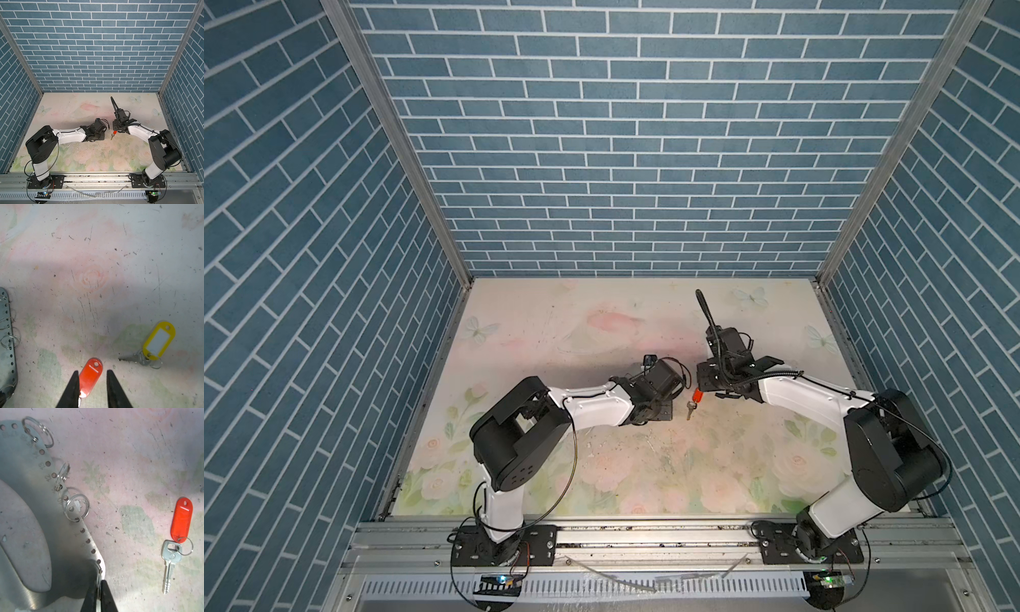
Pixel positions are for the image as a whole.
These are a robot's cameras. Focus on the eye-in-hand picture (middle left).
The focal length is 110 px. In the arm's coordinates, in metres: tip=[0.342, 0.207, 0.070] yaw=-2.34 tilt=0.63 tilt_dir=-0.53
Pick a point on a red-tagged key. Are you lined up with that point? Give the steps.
Red-tagged key: at (91, 377)
Going straight down, the gripper lands at: (97, 358)
Offset right in the picture ≈ -0.008 m
Offset up in the picture ≈ -0.022 m
Picture right, in the arm's axes = (cos(yaw), sin(yaw)) = (cos(-2.34), sin(-2.34)) = (-0.696, -0.718)
Picture up, in the arm's axes = (-sin(yaw), cos(yaw)) = (0.718, -0.696)
Move = offset right * picture right + offset up * picture up = -0.008 * (-0.696, -0.718) + (-0.022) * (0.718, -0.696) = (-0.010, 0.021) m
Target = tip + move = (0.342, 0.207) + (-0.010, 0.021) = (0.332, 0.228) m
Length of the move = sqrt((-0.010)^2 + 0.021^2) = 0.023 m
Lined up (within 0.02 m)? 0.023 >= 0.02, so no
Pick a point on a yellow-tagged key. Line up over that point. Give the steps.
Yellow-tagged key: at (157, 343)
Going straight down, the gripper lands at: (97, 358)
Offset right in the picture ≈ 0.075 m
Offset up in the picture ≈ 0.019 m
Picture right, in the arm's axes = (cos(yaw), sin(yaw)) = (cos(-2.34), sin(-2.34)) = (-0.696, -0.718)
Picture up, in the arm's axes = (-sin(yaw), cos(yaw)) = (0.718, -0.696)
Move = offset right * picture right + offset up * picture up = 0.075 * (-0.696, -0.718) + 0.019 * (0.718, -0.696) = (-0.039, -0.067) m
Target = tip + move = (0.342, 0.207) + (-0.039, -0.067) = (0.303, 0.140) m
Length of the move = sqrt((-0.039)^2 + (-0.067)^2) = 0.078 m
Already lined up (within 0.02 m)? 0.078 >= 0.02, so no
